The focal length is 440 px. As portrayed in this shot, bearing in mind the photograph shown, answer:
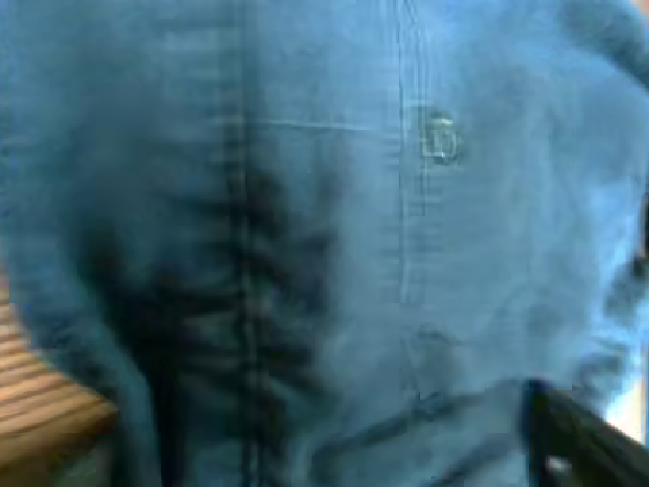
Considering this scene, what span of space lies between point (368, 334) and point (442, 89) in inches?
3.20

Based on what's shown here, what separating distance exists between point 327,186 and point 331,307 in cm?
3.2

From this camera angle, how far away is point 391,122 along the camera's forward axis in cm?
12.6

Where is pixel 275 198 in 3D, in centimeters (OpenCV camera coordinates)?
(-1.1, -1.1, 10.3)

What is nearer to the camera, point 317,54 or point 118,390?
point 118,390

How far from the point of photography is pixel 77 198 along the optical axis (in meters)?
0.083

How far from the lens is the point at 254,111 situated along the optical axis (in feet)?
0.327

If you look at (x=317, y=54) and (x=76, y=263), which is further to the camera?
(x=317, y=54)

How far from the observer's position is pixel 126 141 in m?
0.086

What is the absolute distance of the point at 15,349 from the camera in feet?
0.267

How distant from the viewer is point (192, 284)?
95 mm

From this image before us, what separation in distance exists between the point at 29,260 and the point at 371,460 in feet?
0.333

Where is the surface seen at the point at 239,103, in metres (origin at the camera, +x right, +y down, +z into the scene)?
(-0.018, -0.031, 0.097)

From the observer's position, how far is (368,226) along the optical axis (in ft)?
0.402

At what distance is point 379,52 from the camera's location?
121 mm

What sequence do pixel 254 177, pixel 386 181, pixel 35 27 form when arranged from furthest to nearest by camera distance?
pixel 386 181
pixel 254 177
pixel 35 27

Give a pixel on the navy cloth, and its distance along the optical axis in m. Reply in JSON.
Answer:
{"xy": [329, 202], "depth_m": 0.113}

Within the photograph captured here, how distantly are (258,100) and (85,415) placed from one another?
0.074 metres
